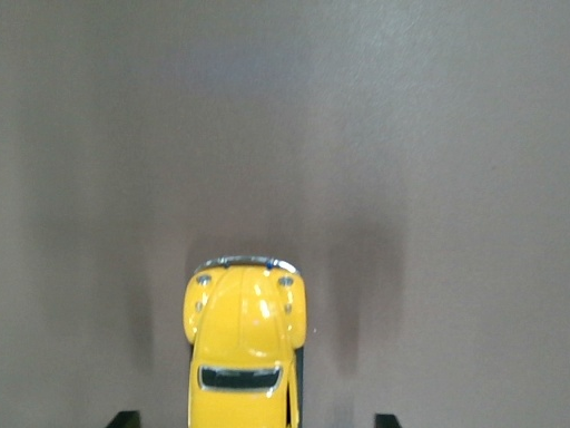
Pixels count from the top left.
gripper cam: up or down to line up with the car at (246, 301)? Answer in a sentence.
Camera frame says up.
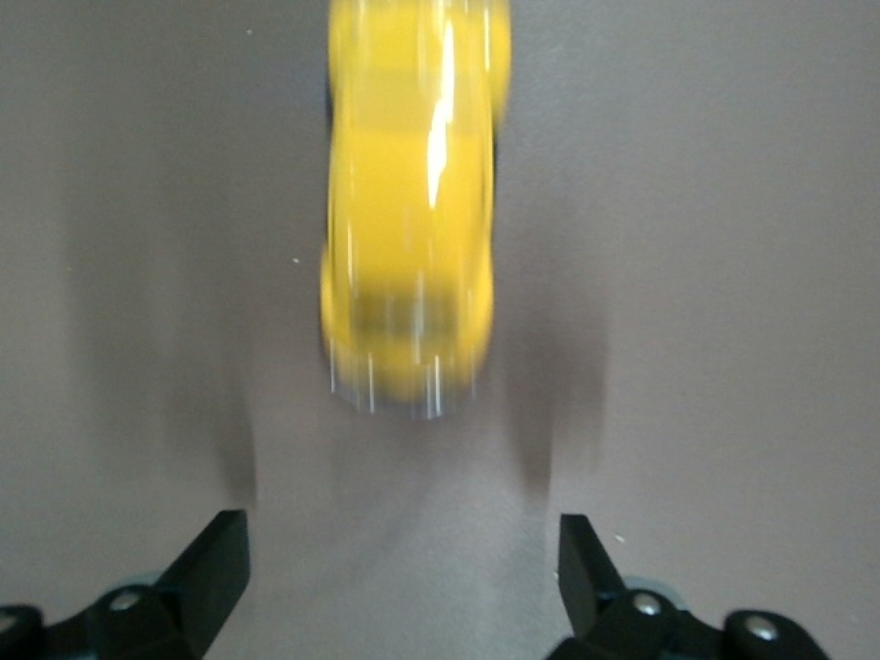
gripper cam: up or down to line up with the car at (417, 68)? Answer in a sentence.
Camera frame says up.
